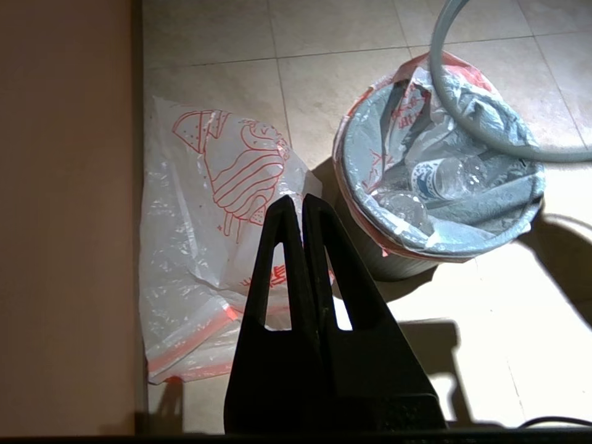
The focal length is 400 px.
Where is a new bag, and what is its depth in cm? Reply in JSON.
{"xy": [201, 247], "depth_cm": 63.9}
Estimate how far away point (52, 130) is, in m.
0.368
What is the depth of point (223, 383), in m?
0.672
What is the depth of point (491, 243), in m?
0.446
